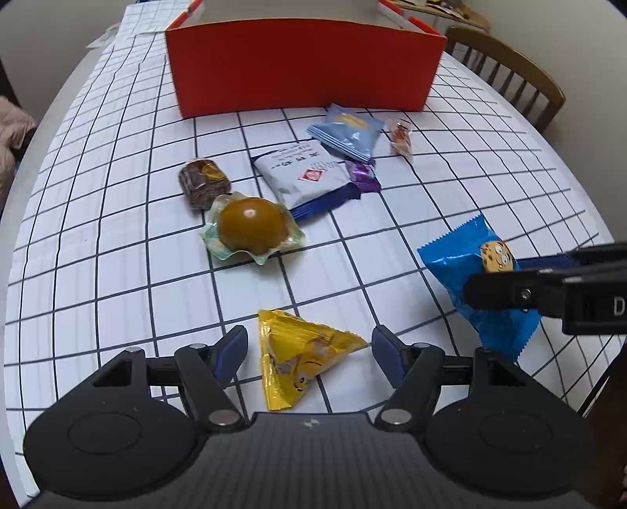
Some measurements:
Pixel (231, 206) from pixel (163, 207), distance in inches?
~3.0 inches

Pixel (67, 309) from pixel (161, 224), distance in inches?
~4.1 inches

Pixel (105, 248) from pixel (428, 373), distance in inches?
~9.2 inches

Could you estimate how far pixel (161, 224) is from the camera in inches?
~8.2 inches

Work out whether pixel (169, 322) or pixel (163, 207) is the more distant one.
pixel (163, 207)

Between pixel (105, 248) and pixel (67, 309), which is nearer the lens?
pixel (67, 309)

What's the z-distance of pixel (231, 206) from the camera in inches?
~7.3 inches

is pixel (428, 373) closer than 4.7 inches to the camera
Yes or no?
yes

